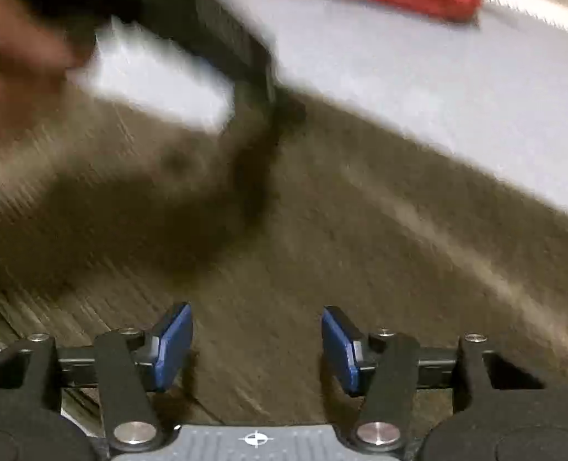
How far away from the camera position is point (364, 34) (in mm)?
654

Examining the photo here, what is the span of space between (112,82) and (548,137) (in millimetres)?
562

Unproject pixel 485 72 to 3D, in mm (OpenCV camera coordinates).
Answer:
(329, -253, 578)

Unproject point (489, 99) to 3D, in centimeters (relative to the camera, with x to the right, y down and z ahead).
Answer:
(28.7, -17.8, 50.1)

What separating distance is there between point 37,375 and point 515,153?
470 millimetres

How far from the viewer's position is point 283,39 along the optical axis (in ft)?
1.980

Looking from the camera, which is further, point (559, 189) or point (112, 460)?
point (559, 189)

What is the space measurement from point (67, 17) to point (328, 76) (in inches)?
16.36

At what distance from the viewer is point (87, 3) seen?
0.123 metres

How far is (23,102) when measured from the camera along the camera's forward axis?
0.467ft

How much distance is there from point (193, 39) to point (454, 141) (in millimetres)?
345

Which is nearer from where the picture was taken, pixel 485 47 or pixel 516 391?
pixel 516 391

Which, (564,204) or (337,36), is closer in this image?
(564,204)

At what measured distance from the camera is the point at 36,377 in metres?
0.068

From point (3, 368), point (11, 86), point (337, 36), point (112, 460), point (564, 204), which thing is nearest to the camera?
point (112, 460)

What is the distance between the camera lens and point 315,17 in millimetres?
709

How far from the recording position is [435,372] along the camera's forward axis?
8.8cm

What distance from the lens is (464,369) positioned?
79 millimetres

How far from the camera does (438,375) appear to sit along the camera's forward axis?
0.290ft

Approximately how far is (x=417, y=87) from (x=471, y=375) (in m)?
0.499

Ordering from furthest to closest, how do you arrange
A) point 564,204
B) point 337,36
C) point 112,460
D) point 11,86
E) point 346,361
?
point 337,36 > point 564,204 > point 11,86 > point 346,361 > point 112,460

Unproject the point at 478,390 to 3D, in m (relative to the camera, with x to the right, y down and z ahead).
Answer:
(0.037, 0.030, 0.068)

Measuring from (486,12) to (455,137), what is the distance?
0.836 metres
